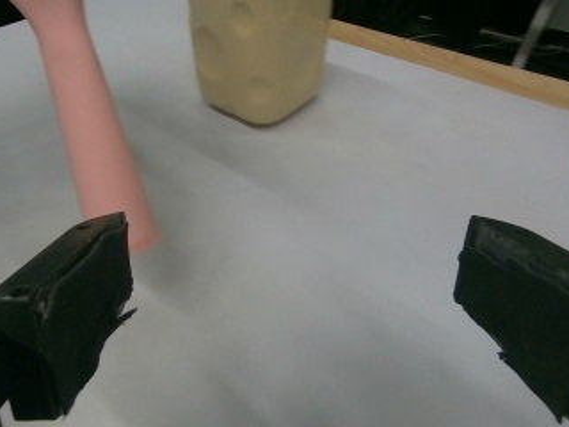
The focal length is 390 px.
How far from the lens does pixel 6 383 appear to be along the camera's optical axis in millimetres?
61

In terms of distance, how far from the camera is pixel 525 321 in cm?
7.7

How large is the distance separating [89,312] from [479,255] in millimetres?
81

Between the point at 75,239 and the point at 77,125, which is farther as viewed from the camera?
the point at 77,125

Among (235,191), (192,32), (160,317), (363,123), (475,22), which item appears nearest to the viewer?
(160,317)

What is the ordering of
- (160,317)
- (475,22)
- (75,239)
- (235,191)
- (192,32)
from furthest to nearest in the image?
1. (475,22)
2. (192,32)
3. (235,191)
4. (160,317)
5. (75,239)

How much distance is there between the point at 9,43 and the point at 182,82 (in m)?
0.23

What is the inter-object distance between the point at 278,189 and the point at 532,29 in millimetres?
1545

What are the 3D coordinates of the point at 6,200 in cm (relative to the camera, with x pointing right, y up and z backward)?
(-18.3, 0.9, -23.9)

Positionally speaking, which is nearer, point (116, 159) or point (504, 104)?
point (116, 159)

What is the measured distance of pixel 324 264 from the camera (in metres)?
0.21

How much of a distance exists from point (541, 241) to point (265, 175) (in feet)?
0.63

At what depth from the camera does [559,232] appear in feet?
0.76

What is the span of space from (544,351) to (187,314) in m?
0.15

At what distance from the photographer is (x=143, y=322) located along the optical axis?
18.4 cm

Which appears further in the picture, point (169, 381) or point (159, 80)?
point (159, 80)

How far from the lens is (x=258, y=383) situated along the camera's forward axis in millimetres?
167

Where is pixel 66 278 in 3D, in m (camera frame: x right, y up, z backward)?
(-0.037, -0.011, -0.063)

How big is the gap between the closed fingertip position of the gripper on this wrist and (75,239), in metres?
0.06

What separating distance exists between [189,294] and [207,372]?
0.04 meters

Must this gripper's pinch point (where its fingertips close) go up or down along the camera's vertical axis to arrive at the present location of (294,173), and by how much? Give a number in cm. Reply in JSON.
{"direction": "up", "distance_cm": 3.3}

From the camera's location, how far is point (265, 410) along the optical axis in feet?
0.52

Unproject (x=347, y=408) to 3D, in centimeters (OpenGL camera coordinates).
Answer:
(2.6, -8.0, -16.2)

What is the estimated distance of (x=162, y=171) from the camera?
261 millimetres

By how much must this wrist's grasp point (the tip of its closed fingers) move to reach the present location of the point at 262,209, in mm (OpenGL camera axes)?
(-14, 9, -126)

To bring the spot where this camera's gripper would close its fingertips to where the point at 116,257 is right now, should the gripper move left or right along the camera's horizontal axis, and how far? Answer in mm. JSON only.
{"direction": "left", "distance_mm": 36}

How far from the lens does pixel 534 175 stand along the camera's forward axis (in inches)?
10.51
